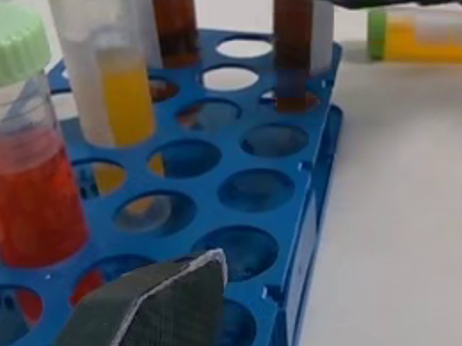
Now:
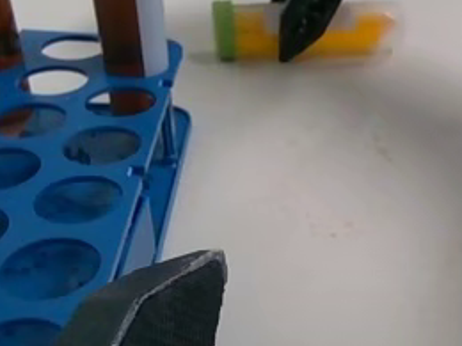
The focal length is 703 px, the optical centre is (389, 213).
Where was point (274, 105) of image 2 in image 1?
[423, 105]
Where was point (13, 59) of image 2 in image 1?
[193, 56]
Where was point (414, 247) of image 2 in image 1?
out of view
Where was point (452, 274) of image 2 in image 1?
out of view
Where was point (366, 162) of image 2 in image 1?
out of view
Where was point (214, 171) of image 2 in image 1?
[367, 167]
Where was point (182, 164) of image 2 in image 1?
[336, 159]
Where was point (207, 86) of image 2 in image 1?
[359, 84]
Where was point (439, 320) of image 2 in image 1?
out of view
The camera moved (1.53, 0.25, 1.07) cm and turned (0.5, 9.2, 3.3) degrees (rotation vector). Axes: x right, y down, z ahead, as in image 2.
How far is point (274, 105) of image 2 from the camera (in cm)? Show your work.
Match in image 1: (423, 105)
Lens distortion: small
Without the rotation = (423, 105) rotated by (-0.5, -9.2, -3.3) degrees = (304, 112)
Shift in x = 304 - 274 = 30 px
Pixels from centre = 304 - 389 = -85 px
Depth = (focal length * move right - pixels from centre * move ahead) / shift = (703 * 1.53 - (-85) * 1.07) / 30 = (1075.59 - (-90.95)) / 30 = 1166.54 / 30 = 38.9 cm
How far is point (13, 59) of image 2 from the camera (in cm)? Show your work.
Match in image 1: (193, 56)
Lens distortion: too large to triangulate
Estimated depth: about 30.6 cm
